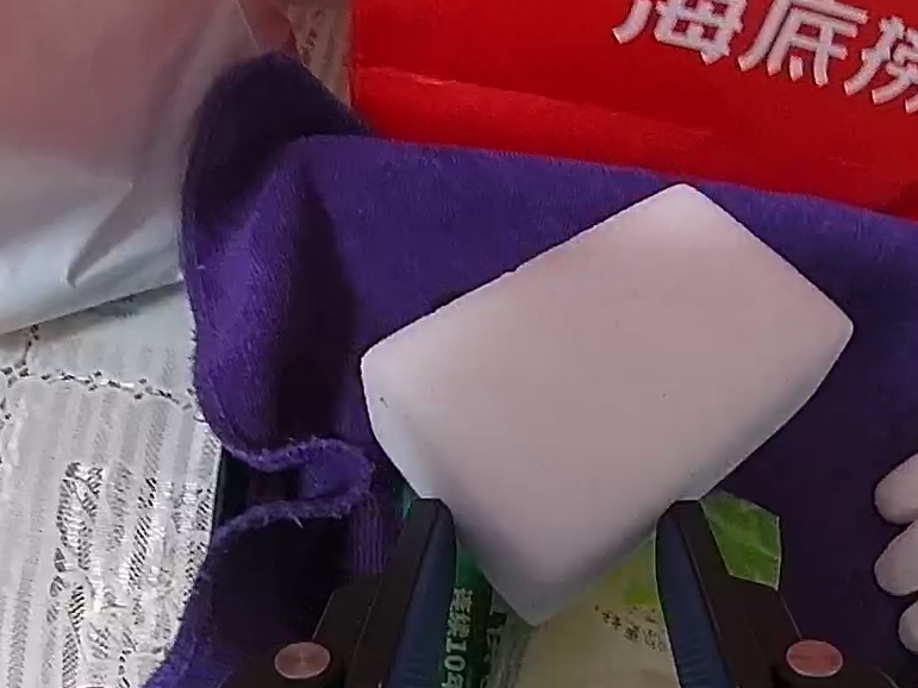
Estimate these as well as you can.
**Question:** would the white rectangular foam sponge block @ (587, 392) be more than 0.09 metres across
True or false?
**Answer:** False.

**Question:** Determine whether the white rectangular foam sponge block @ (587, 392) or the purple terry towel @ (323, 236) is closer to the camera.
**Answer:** The white rectangular foam sponge block.

